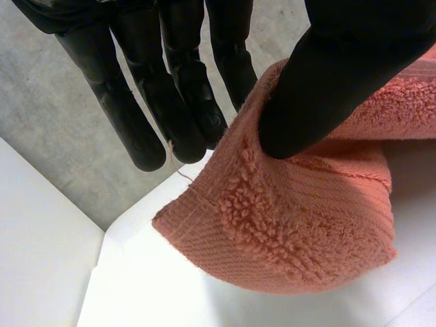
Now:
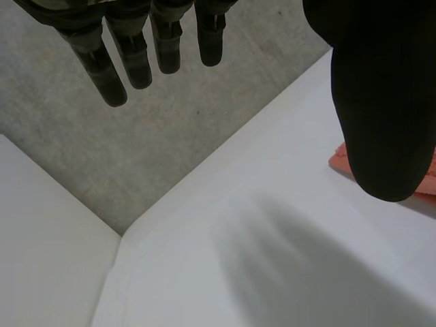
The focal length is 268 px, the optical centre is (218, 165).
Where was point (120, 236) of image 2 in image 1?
[104, 231]
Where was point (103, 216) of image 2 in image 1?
[85, 210]
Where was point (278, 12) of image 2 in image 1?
[280, 11]
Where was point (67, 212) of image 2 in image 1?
[48, 205]
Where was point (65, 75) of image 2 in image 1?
[53, 56]
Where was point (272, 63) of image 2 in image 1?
[270, 63]
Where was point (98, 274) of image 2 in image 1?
[81, 272]
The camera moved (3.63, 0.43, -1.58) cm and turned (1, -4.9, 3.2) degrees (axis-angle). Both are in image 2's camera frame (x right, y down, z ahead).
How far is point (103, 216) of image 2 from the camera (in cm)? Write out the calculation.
Same point in image 1: (85, 210)
Lens distortion: small
Corrected for the turn = (85, 210) rotated by (-1, 4.9, -3.2) degrees = (115, 220)
Disparity in x = 115 - 103 = 12 px
Pixels from centre = 115 - 218 = -103 px
Depth = (focal length · move right - pixels from centre · move ahead) / disparity = (268 · 3.63 - (-103) · (-1.58)) / 12 = (972.84 - 162.74) / 12 = 810.1 / 12 = 67.5 cm
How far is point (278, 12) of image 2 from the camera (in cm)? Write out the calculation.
Same point in image 1: (280, 11)
Lens distortion: small
Corrected for the turn = (280, 11) rotated by (-1, 4.9, -3.2) degrees = (295, 10)
Disparity in x = 295 - 278 = 17 px
Pixels from centre = 295 - 218 = 77 px
Depth = (focal length · move right - pixels from centre · move ahead) / disparity = (268 · 3.63 - 77 · (-1.58)) / 17 = (972.84 - (-121.66)) / 17 = 1094.5 / 17 = 64.4 cm
